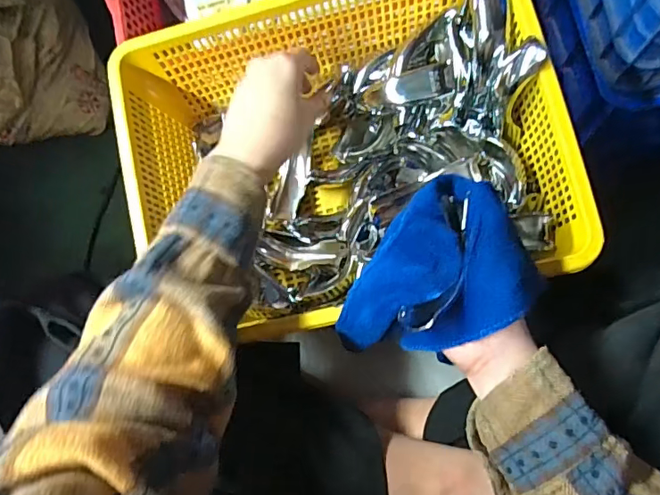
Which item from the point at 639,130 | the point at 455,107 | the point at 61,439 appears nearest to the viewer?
the point at 61,439

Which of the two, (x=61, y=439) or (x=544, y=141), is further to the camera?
(x=544, y=141)

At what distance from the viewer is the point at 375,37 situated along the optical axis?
0.54 meters

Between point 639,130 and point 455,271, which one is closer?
point 455,271

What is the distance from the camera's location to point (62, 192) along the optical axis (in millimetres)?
1350

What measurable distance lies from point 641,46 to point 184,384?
2.067 feet

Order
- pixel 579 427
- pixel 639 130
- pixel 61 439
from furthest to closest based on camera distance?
pixel 639 130 > pixel 579 427 > pixel 61 439

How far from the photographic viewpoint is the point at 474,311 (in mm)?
339

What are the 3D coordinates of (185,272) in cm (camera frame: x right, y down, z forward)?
(-10.2, 1.9, 34.9)

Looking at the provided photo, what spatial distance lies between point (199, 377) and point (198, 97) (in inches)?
13.79

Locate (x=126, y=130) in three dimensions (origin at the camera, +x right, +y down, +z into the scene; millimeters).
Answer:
(-191, -108, 474)

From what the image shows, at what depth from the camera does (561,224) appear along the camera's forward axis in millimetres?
440

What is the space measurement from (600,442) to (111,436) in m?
0.30

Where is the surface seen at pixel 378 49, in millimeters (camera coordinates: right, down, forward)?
(52, -210, 550)

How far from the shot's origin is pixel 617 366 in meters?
0.39

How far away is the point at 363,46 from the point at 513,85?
0.17m

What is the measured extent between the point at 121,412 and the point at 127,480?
0.05 m

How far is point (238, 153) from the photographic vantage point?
0.40 meters

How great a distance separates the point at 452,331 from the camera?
13.90 inches

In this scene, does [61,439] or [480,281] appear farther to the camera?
[480,281]

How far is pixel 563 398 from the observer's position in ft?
1.07

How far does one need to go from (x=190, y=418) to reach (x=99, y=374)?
0.07 meters

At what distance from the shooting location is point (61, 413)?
0.30 meters
